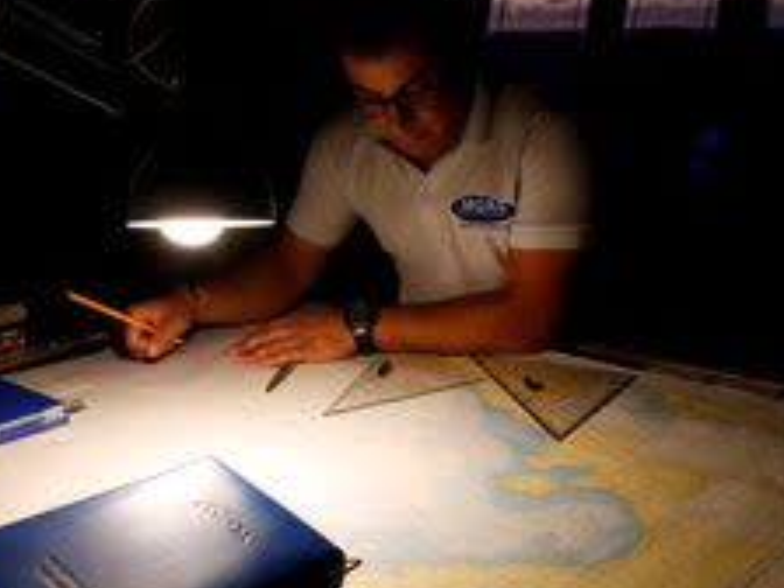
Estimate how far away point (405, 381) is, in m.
2.150
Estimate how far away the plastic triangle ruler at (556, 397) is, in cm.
207.0
